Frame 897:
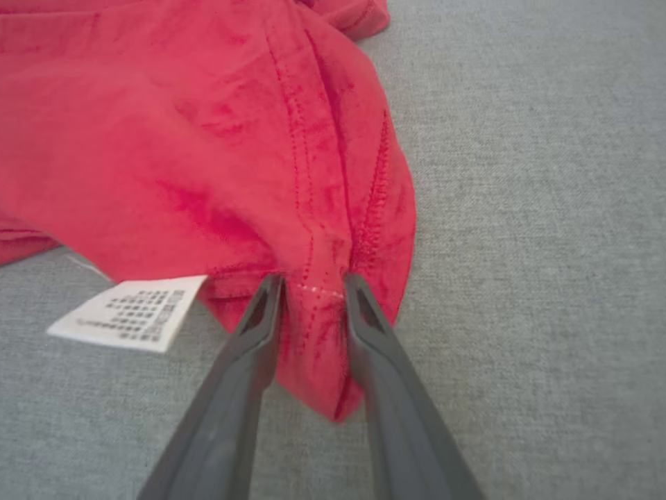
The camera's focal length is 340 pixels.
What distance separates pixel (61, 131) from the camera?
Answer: Approximately 157 millimetres.
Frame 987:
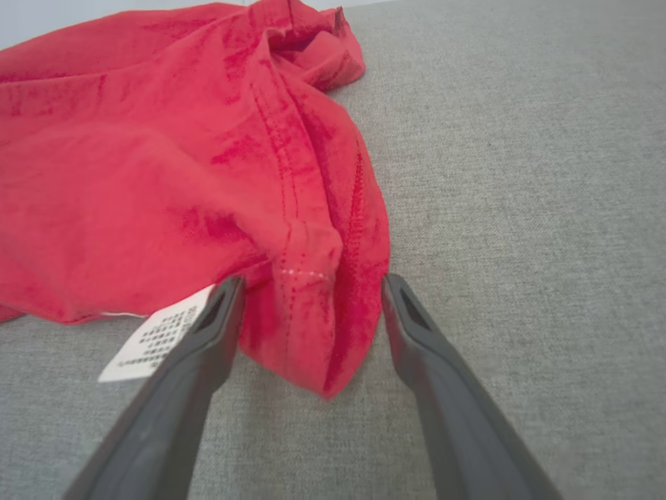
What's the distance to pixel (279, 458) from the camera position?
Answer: About 101 millimetres from the camera.
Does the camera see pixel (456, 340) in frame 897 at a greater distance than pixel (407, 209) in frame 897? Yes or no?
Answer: No.
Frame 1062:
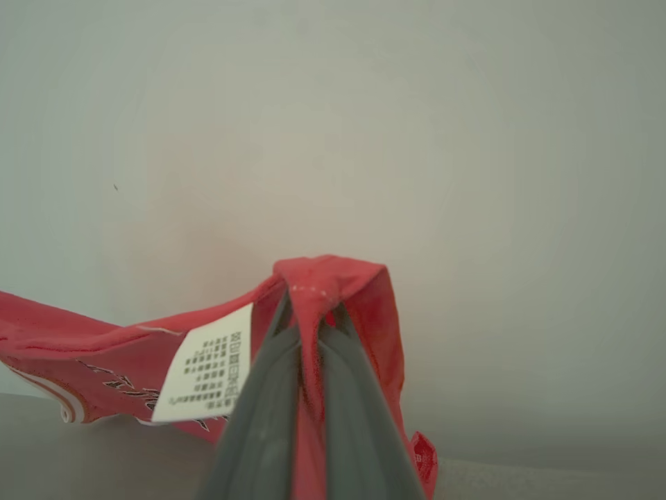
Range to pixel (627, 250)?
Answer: 286 millimetres or so.
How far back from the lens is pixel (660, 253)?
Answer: The depth is 279 millimetres.
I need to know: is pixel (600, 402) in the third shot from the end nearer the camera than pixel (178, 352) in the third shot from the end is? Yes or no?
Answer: Yes.
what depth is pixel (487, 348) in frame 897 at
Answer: Close to 96 millimetres.
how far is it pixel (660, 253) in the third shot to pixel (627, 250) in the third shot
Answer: About 25 millimetres apart.
